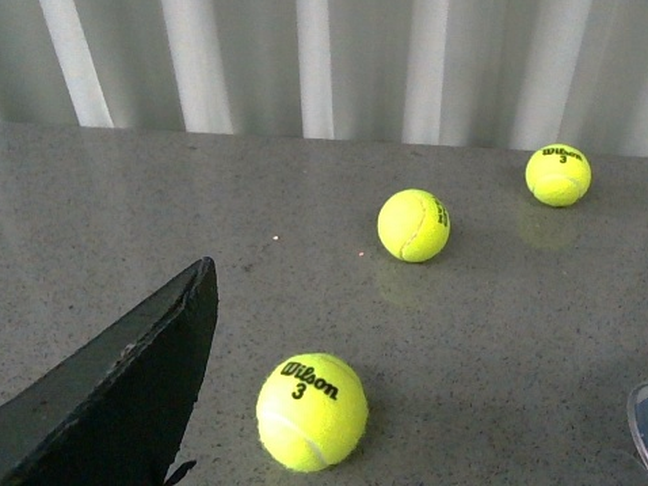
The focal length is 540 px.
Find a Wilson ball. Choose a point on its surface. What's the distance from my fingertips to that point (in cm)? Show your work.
Where the fingertips would meet: at (431, 282), depth ≈ 10.2 cm
Wilson ball: at (313, 412), depth ≈ 31.2 cm
Forward = object depth - fingertip depth = 31.2 - 10.2 = 21.0 cm
Right of the fingertips ≈ -5.0 cm
Down from the fingertips ≈ 12.0 cm
Distance = sqrt(forward^2 + right^2 + down^2) = sqrt(21.0^2 + (-5.0)^2 + 12.0^2) = 24.7 cm
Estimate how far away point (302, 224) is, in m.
0.556
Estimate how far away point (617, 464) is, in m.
0.354
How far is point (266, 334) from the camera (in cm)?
43.2
